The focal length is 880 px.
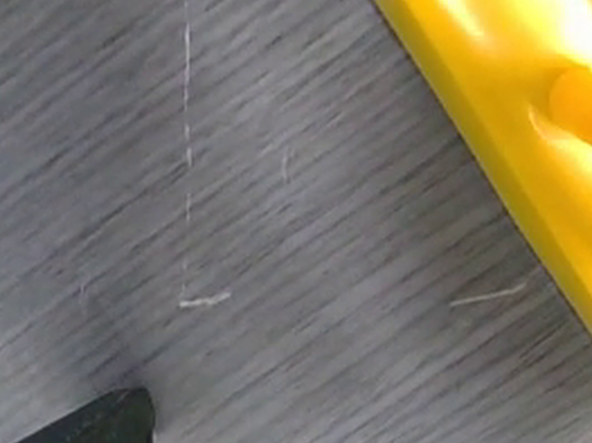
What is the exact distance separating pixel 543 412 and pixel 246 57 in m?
0.080

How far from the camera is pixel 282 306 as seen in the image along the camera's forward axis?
146 millimetres

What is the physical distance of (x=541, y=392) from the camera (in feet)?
0.498

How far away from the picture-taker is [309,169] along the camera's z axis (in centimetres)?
14.0

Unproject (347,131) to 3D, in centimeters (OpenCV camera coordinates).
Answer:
(0.8, -1.4, 13.8)

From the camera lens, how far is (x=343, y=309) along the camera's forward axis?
0.147 m

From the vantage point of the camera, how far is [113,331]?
5.80 inches

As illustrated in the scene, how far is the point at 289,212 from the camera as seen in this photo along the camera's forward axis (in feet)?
0.465

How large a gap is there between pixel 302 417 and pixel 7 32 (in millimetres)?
76

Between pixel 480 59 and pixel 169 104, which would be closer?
pixel 480 59

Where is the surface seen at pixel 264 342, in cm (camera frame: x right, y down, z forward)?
(-0.5, 2.1, 14.8)

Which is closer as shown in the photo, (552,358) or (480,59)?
(480,59)

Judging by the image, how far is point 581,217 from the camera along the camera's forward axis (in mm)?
124

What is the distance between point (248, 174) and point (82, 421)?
0.147 ft

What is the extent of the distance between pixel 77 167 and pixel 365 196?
0.145ft

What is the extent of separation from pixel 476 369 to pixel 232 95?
6.2cm

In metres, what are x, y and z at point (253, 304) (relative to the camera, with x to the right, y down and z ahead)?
(-0.007, 0.014, 0.146)

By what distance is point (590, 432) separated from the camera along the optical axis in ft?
0.506

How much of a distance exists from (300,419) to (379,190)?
4.3 cm

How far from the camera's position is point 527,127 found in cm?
11.9
